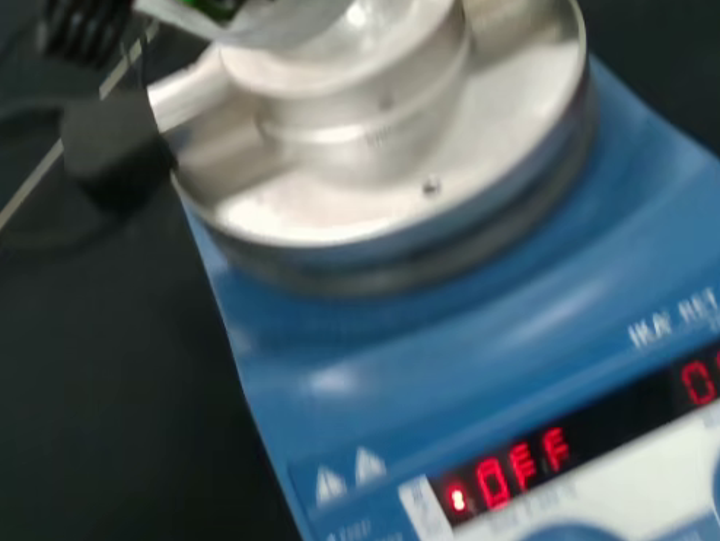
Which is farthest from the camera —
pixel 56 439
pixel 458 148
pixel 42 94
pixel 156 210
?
pixel 42 94

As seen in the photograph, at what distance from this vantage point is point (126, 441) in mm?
359

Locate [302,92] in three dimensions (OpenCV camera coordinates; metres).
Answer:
(-0.019, -0.059, 0.298)

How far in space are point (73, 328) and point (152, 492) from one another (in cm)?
10.1

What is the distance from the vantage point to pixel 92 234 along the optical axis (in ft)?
1.45

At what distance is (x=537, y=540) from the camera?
278 mm

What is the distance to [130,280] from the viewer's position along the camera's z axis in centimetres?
41.4

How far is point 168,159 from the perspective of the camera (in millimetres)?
326

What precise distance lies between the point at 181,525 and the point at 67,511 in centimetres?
5.1

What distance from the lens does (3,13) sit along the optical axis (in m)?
0.59

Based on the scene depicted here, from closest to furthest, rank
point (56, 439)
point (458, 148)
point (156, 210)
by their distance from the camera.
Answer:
point (458, 148) < point (56, 439) < point (156, 210)

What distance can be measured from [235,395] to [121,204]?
0.295 ft

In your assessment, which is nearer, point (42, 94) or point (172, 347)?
point (172, 347)

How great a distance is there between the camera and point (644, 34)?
421 mm

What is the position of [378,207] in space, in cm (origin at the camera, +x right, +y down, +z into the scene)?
(0.6, -2.2, 31.4)

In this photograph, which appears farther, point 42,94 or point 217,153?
point 42,94

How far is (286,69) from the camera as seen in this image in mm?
303

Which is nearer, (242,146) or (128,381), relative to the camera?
(242,146)

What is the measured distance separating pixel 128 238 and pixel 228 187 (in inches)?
4.51

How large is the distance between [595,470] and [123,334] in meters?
0.21

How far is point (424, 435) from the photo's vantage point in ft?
1.01

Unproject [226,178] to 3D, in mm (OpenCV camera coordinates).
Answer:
(-51, -35, 338)

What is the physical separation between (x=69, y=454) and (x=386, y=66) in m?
0.20
